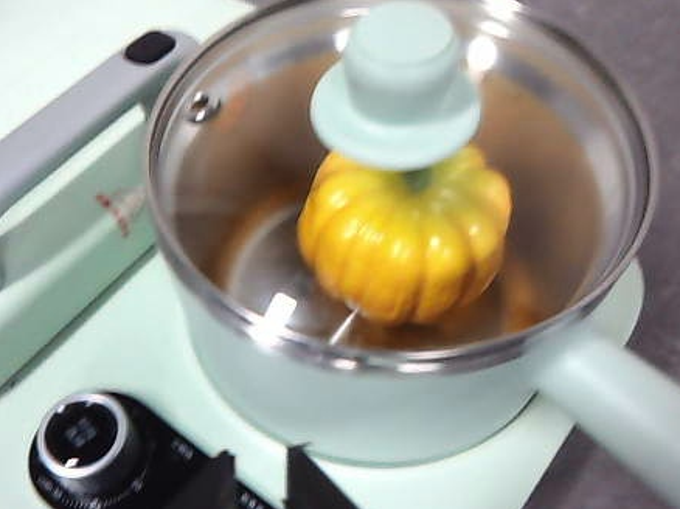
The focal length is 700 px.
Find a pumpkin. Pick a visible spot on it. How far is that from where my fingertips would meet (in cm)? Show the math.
Where the fingertips would meet: at (263, 472), depth ~ 12.3 cm
Pumpkin: at (405, 245), depth ~ 25.2 cm
Ahead = object depth - fingertip depth = 25.2 - 12.3 = 12.9 cm
Right of the fingertips ~ 5.2 cm
Down from the fingertips ~ -5.1 cm
Straight-line distance = sqrt(ahead**2 + right**2 + down**2) = sqrt(12.9**2 + 5.2**2 + (-5.1)**2) = 14.8 cm
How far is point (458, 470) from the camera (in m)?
0.257
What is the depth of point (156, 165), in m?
0.226
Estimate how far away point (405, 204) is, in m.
0.258
